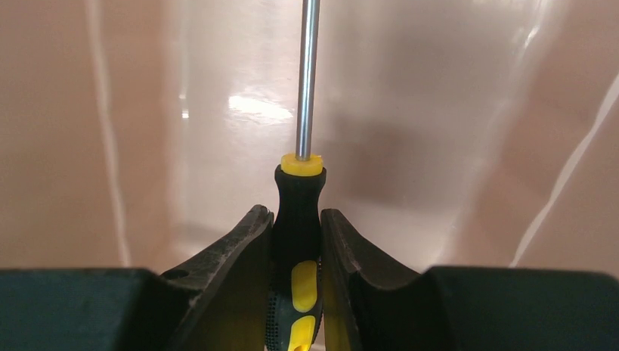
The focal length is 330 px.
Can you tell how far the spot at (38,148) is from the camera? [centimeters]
11.3cm
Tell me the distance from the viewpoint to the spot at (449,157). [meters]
0.164m
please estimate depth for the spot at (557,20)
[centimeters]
13.1cm
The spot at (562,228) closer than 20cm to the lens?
yep
